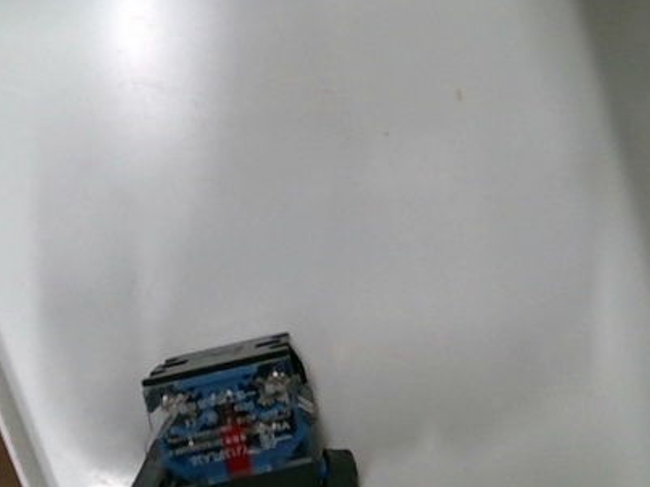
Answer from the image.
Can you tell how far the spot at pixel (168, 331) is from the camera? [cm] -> That's 15.6 cm.
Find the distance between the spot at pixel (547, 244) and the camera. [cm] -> Roughly 16.4 cm.
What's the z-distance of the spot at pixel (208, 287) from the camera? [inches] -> Approximately 6.2 in.
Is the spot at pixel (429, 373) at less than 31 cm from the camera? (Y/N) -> Y
